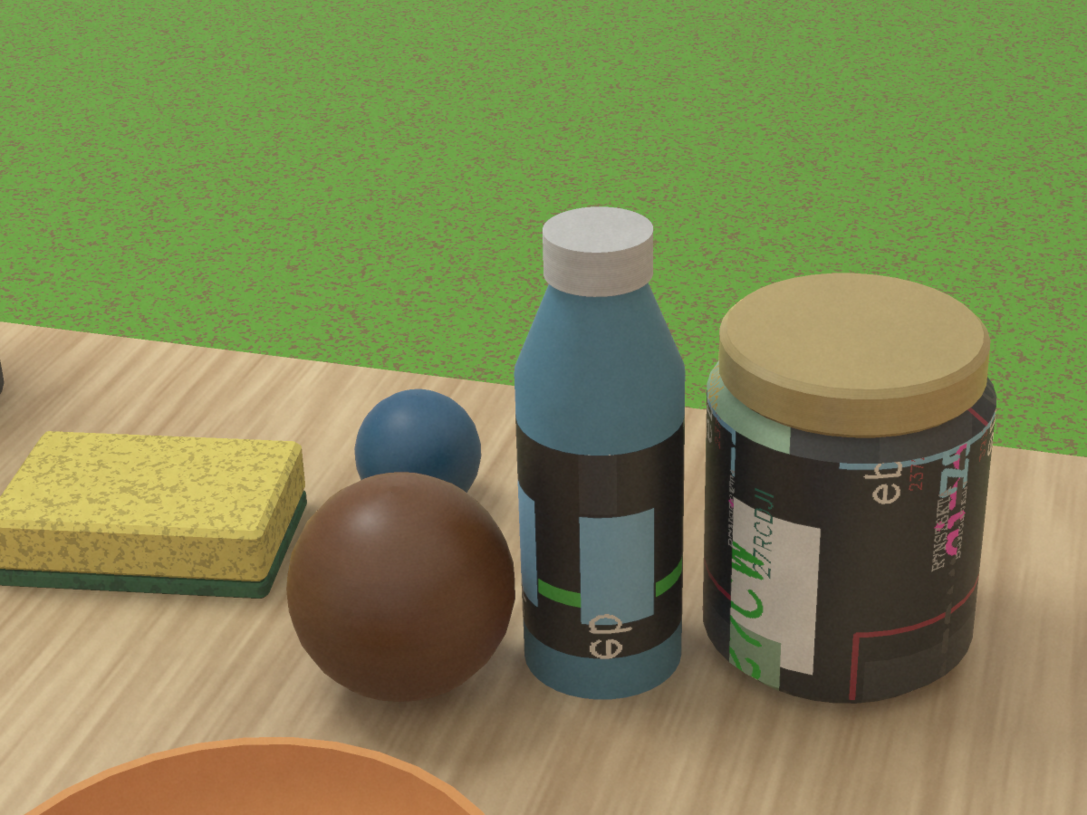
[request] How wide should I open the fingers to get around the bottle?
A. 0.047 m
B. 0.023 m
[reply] A
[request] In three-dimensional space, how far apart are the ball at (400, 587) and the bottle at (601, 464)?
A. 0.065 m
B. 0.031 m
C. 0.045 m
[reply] A
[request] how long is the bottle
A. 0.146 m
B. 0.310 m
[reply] A
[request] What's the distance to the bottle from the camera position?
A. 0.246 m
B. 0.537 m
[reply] B
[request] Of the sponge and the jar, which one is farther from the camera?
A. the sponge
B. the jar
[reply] A
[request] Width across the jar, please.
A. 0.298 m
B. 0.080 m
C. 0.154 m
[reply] B
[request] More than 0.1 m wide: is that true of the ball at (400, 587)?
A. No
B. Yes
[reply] A
